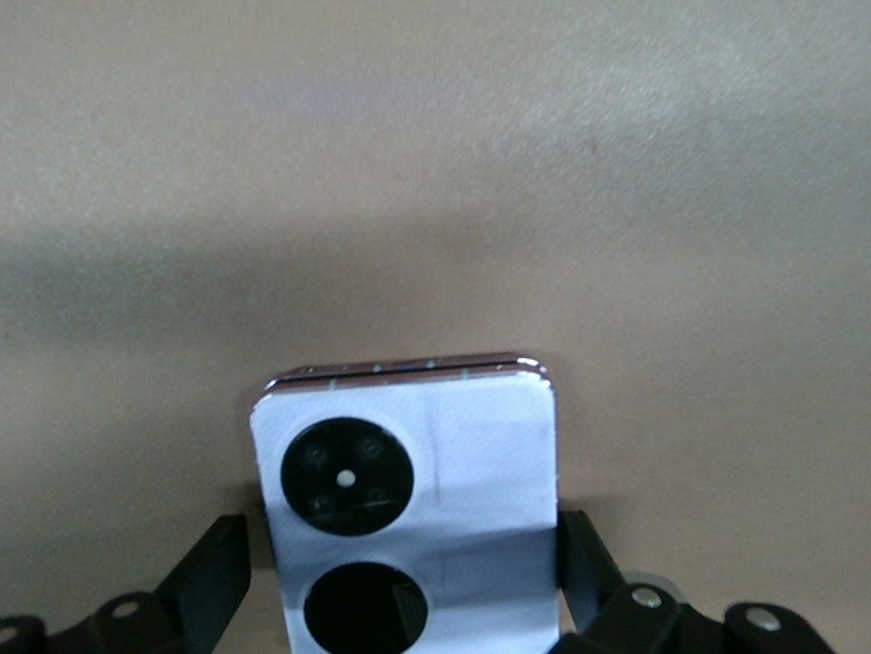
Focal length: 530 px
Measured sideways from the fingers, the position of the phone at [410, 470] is 0.4 centimetres right.
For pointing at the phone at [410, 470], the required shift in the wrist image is up.
